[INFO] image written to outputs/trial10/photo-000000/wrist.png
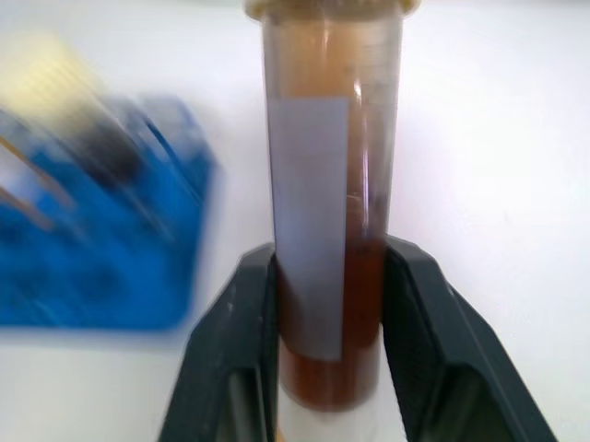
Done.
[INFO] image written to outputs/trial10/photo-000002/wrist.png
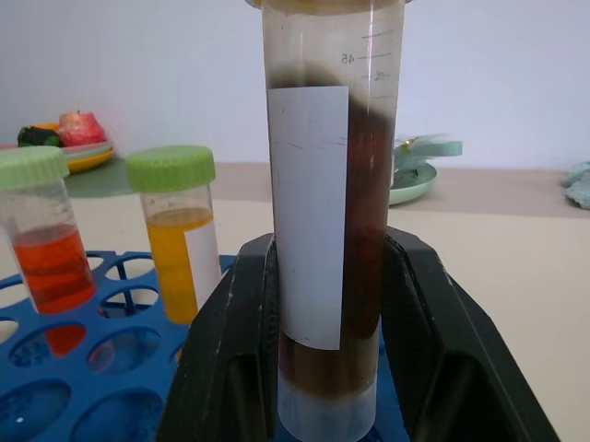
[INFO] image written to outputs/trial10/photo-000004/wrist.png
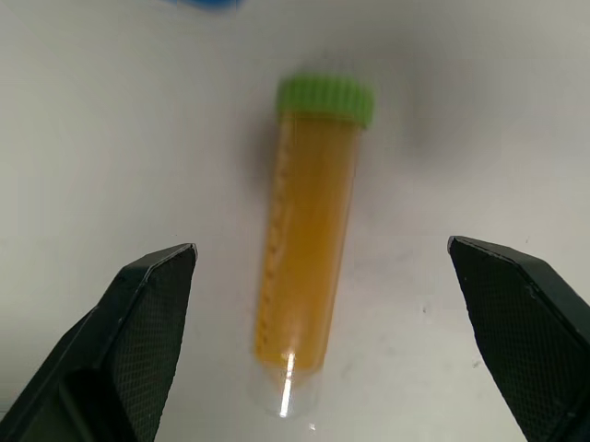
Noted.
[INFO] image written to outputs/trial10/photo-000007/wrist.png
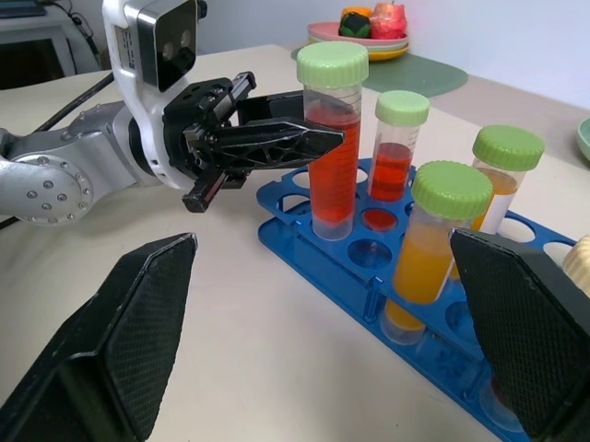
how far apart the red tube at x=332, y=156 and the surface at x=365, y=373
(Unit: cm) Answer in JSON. {"estimate_cm": 13.1}
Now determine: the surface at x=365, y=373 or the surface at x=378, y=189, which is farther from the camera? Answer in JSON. {"estimate": "surface at x=378, y=189"}
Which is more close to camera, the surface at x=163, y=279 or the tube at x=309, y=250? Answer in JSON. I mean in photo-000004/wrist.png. {"estimate": "surface at x=163, y=279"}
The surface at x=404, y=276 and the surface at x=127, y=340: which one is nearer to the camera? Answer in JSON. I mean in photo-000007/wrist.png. {"estimate": "surface at x=127, y=340"}
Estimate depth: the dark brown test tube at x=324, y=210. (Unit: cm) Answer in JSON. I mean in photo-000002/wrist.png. {"estimate_cm": 7.3}
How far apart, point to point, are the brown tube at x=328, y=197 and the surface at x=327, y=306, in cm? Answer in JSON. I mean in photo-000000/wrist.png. {"estimate_cm": 2.4}
